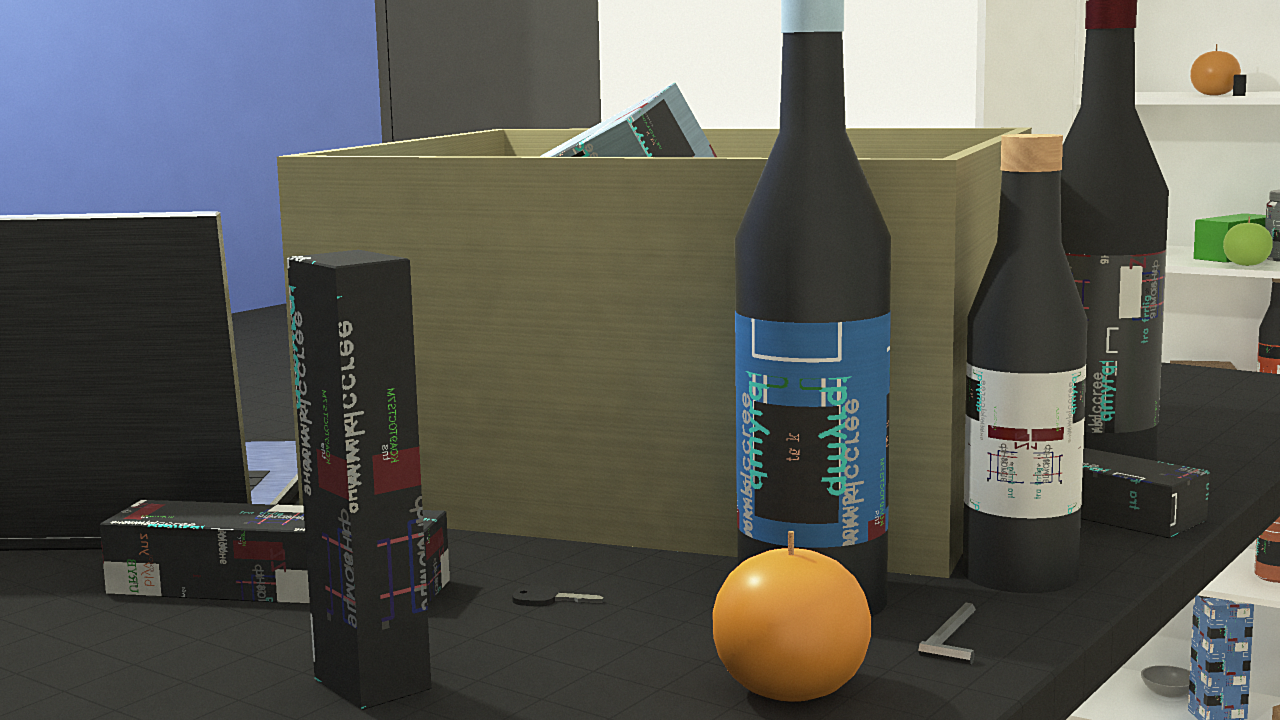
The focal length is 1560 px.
what's the real distance the point at x=249, y=440 to the bottle at pixel x=814, y=326
Measure in centimetres. 56.7 cm.
what's the real distance the hex key at pixel x=944, y=634 to the point at x=104, y=483
Measure in centimetres. 47.8 cm.
what's the real distance the point at x=429, y=451 to the point at x=736, y=295
Measure in centimetres. 25.1 cm.
what's the real distance the point at x=1030, y=584 to the box at pixel x=1142, y=493
Measure in centimetres. 13.1 cm.
what's the real distance the point at x=331, y=595 to the point at x=281, y=50
Measure in centimetres. 119.1 cm.
What's the distance to the hex key at pixel x=944, y=634 from the camera position (centimetres)? 73.4 cm.
How far does the bottle at pixel x=814, y=326 lie from the point of view of this shot (centimetres)? 73.2 cm.
